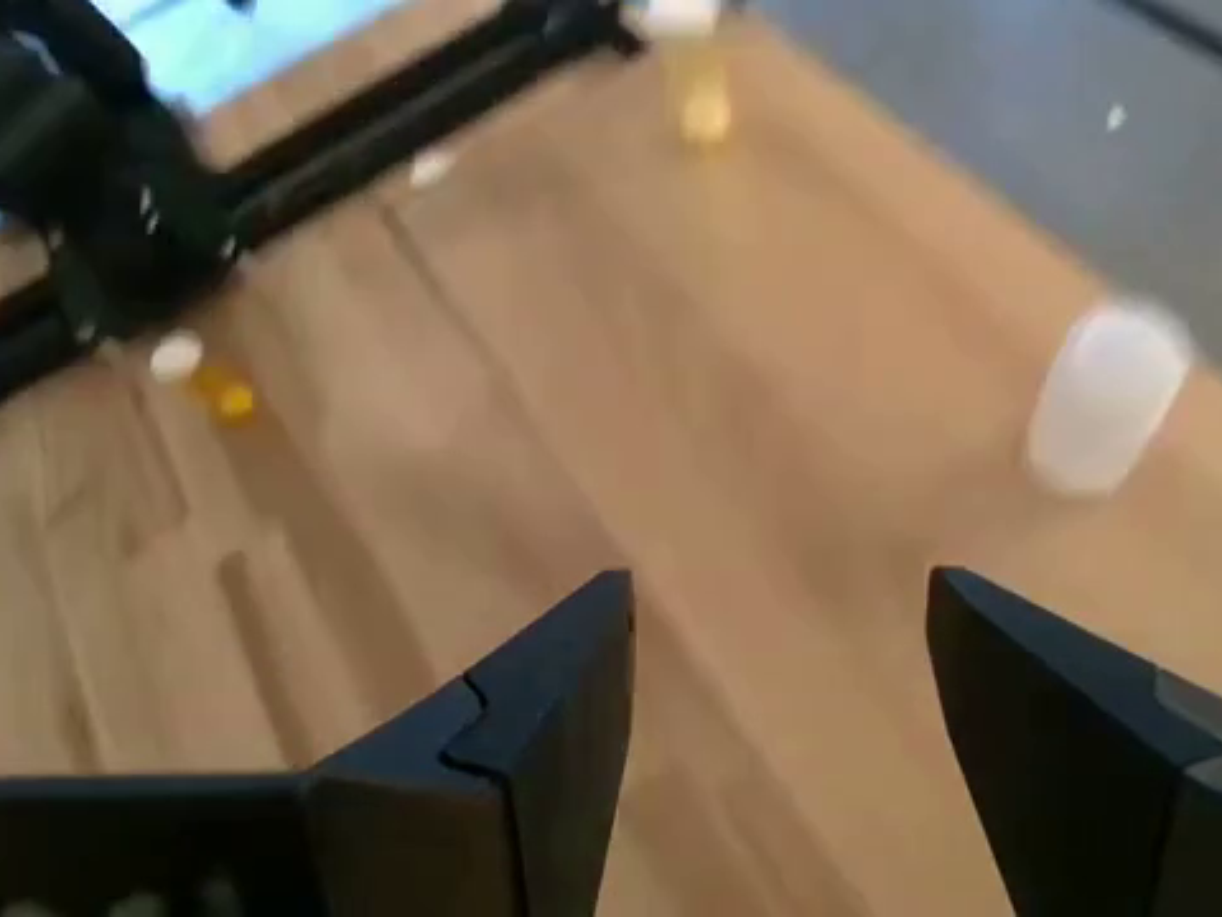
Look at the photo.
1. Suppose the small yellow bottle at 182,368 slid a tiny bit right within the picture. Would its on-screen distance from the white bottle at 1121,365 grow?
no
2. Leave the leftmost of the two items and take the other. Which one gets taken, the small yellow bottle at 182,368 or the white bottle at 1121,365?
the white bottle
